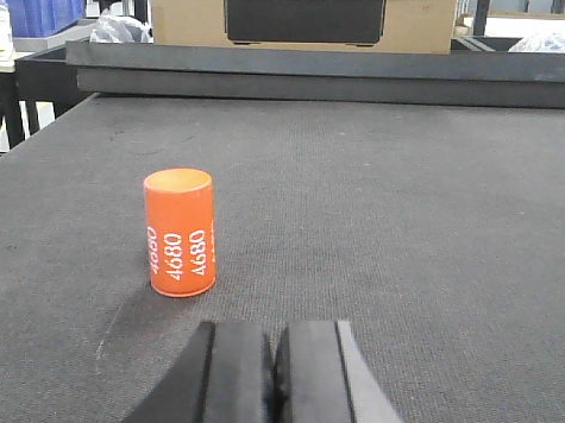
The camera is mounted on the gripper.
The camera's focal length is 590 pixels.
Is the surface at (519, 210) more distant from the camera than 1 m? Nope.
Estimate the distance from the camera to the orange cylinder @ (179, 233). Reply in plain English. Around 0.383 m.
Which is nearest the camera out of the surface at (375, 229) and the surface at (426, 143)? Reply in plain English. It looks like the surface at (375, 229) is nearer.
